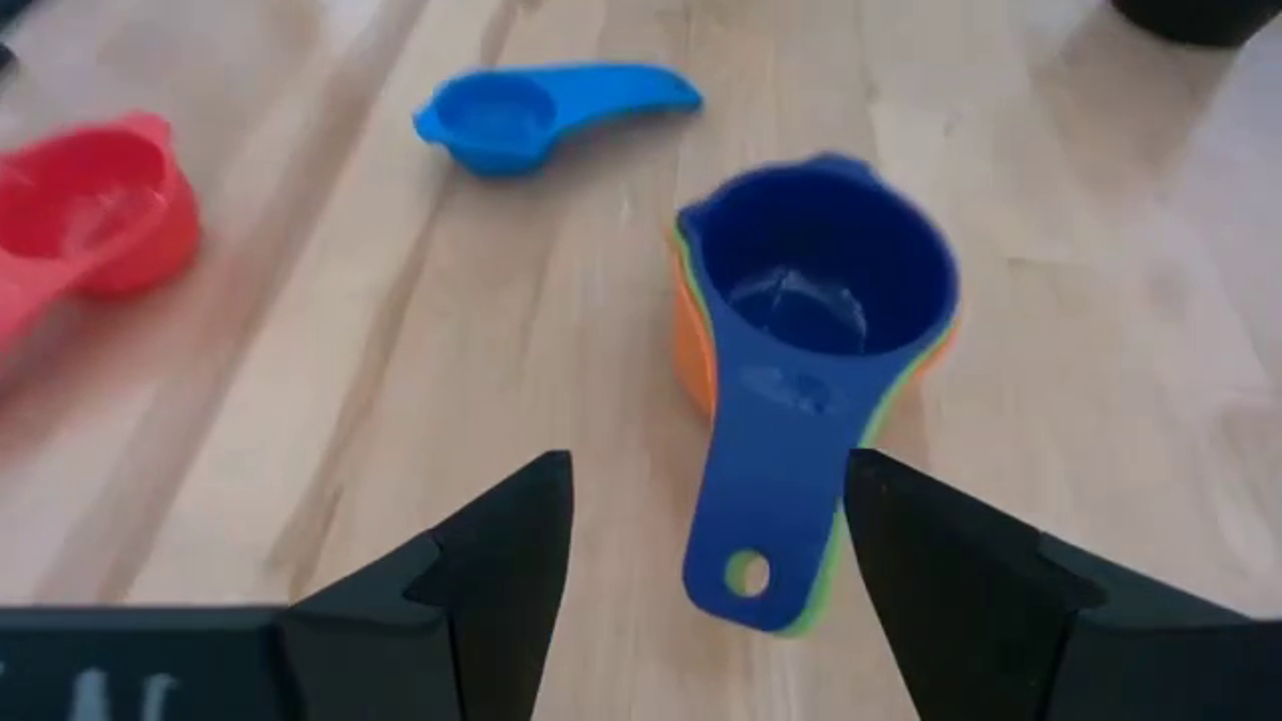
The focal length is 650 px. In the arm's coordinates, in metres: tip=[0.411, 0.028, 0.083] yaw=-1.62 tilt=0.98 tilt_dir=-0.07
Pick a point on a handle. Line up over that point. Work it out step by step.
Handle: at (754, 499)
Where the gripper would land: (685, 552)
Offset right in the picture ≈ 0.014 m
Offset up in the picture ≈ 0.011 m
Picture right, in the arm's axes = (cos(yaw), sin(yaw)) = (cos(-1.62), sin(-1.62)) = (-0.049, -0.999)
Picture up, in the arm's axes = (-sin(yaw), cos(yaw)) = (0.999, -0.049)
Move = offset right · picture right + offset up · picture up = 0.014 · (-0.049, -0.999) + 0.011 · (0.999, -0.049) = (0.010, -0.015) m
Goal = tip + move = (0.411, 0.028) + (0.010, -0.015) = (0.421, 0.013) m
Length of the move = √(0.010² + (-0.015)²) = 0.018 m
Lined up to begin with (within 0.02 m)? 0.018 < 0.02, so yes
